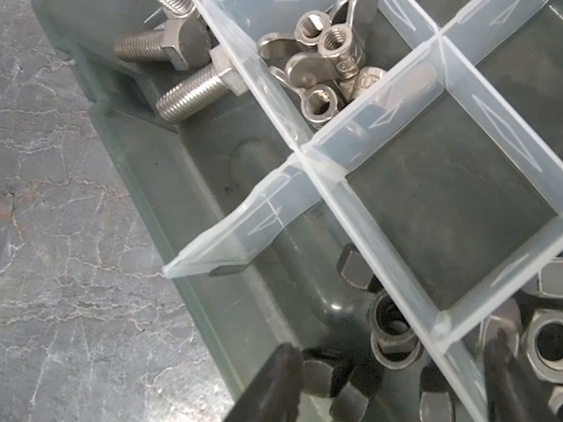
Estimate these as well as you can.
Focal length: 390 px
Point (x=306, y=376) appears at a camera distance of 6.6 in.
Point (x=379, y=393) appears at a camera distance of 7.0 in.
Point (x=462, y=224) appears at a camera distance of 6.5 in.
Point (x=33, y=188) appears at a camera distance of 10.5 in.
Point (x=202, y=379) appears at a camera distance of 8.3 in.
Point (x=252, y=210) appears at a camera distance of 5.9 in.
